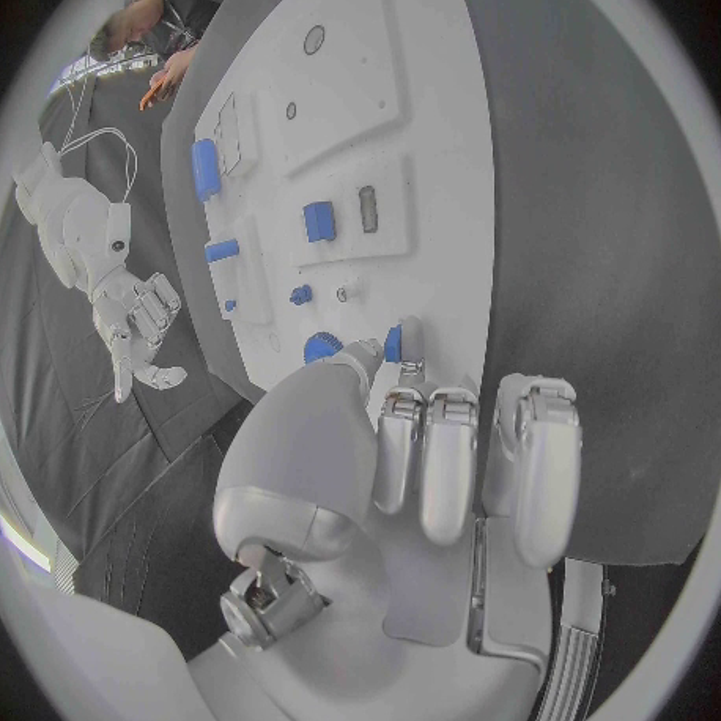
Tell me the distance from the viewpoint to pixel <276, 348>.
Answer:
28.0 centimeters
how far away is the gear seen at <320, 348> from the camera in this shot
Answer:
20.2 centimeters
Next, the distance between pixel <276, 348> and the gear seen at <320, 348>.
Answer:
11.0 centimeters
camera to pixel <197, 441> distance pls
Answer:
102.1 centimeters
